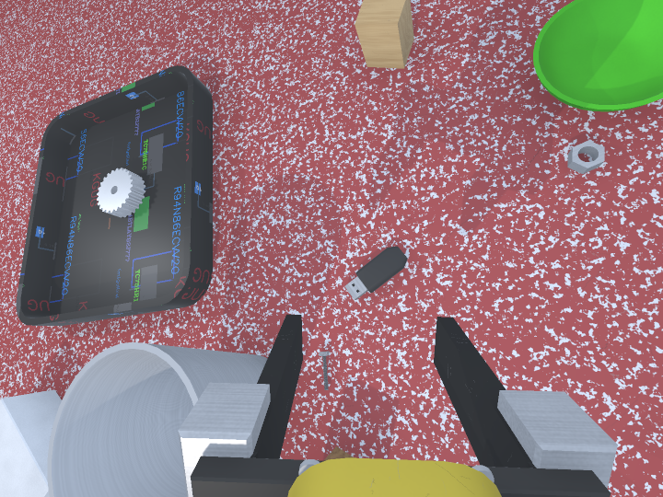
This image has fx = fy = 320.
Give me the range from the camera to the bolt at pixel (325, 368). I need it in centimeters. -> The camera is 22.3 cm from the bolt at pixel (325, 368).
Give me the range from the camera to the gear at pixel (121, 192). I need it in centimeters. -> The camera is 31.0 cm from the gear at pixel (121, 192).
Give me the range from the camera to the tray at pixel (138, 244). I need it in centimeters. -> The camera is 30.7 cm from the tray at pixel (138, 244).
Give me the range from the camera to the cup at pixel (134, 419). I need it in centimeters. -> The camera is 19.1 cm from the cup at pixel (134, 419).
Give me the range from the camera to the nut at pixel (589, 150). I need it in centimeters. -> The camera is 20.0 cm from the nut at pixel (589, 150).
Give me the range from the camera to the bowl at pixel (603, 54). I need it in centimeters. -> The camera is 21.0 cm from the bowl at pixel (603, 54).
